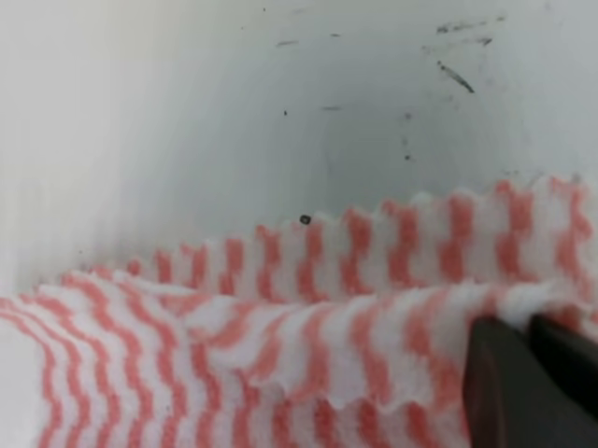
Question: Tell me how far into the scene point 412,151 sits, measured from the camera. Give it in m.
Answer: 0.165 metres

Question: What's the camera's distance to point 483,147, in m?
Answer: 0.157 metres

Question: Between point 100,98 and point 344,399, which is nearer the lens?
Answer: Point 344,399

